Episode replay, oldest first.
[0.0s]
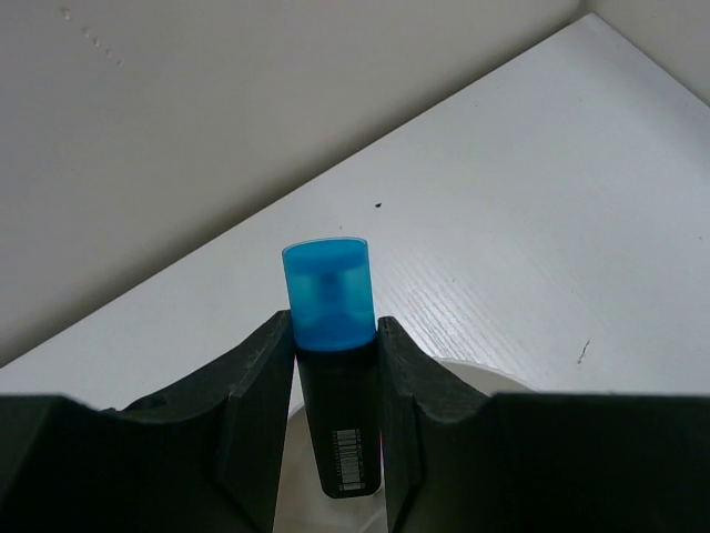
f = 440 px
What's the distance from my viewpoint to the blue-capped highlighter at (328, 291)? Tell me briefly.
5 inches from the camera.

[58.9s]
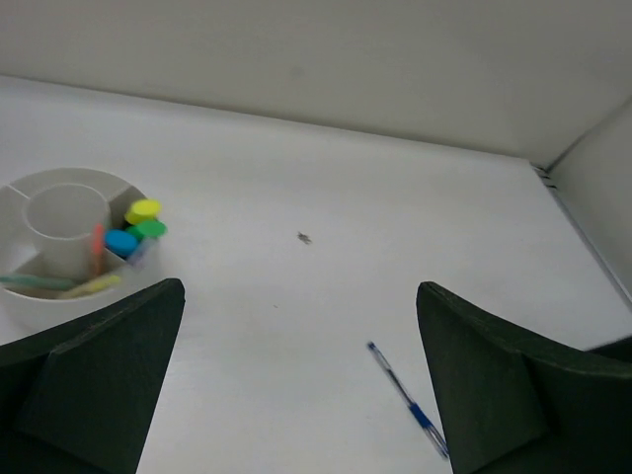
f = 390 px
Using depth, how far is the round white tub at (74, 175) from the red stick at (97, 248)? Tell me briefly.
4 inches or so.

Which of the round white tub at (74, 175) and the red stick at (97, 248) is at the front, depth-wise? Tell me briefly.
The red stick, it seems.

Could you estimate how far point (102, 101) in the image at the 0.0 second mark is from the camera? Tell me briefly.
Somewhere near 7 inches.

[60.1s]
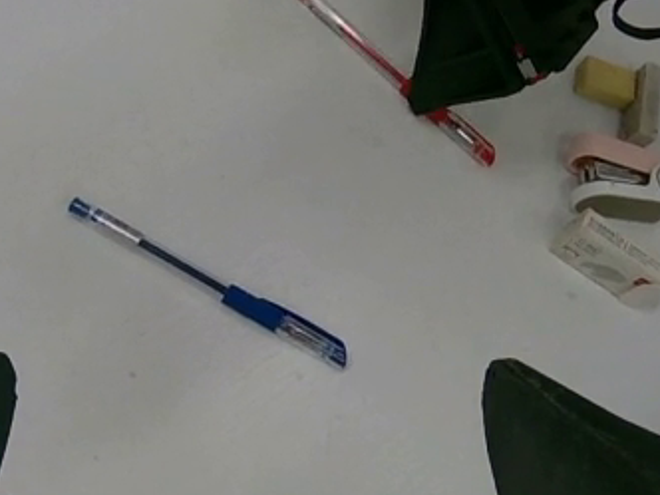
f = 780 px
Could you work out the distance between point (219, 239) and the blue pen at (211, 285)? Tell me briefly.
The distance is about 1 inch.

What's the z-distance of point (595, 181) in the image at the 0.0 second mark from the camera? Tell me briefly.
About 11 inches.

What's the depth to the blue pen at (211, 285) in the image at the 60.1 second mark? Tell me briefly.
14 inches.

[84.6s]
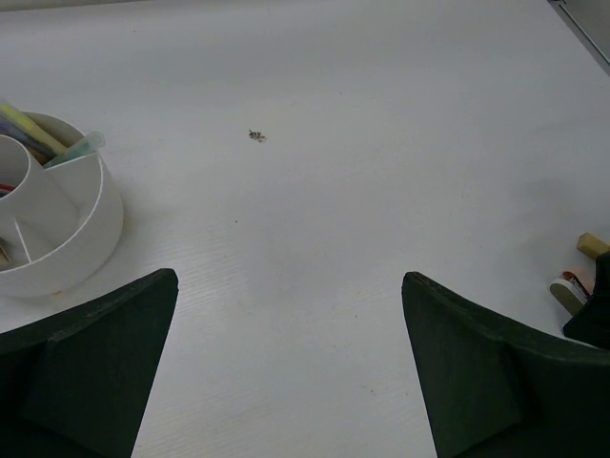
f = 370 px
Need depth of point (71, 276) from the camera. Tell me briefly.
The depth is 13 inches.

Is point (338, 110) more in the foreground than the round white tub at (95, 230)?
no

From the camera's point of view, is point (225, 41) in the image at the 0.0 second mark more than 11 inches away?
no

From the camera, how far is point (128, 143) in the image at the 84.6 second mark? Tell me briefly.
It's roughly 17 inches from the lens.

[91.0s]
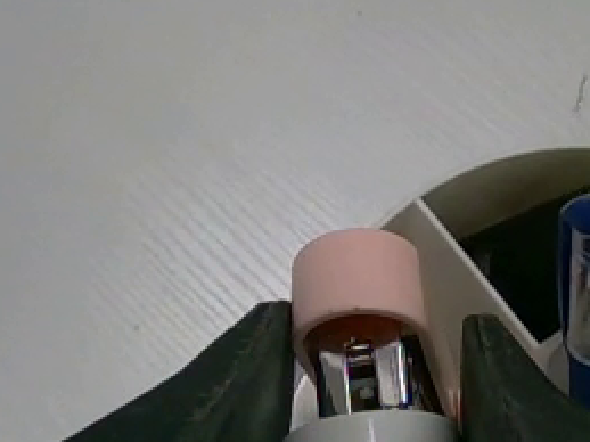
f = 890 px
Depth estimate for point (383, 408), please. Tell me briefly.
I'd say 5 inches.

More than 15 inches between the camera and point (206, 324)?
no

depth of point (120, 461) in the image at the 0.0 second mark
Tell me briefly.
Roughly 2 inches.

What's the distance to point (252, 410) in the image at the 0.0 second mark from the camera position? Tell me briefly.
4 inches, roughly.

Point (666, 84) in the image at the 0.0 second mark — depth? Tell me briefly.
I'd say 12 inches.

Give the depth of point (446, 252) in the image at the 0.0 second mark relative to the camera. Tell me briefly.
Depth: 11 inches.

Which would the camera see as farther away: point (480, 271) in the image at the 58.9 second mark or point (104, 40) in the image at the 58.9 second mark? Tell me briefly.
Probably point (480, 271) in the image at the 58.9 second mark.

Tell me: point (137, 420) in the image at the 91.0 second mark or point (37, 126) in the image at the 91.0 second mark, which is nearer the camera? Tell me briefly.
The closer one is point (137, 420) in the image at the 91.0 second mark.

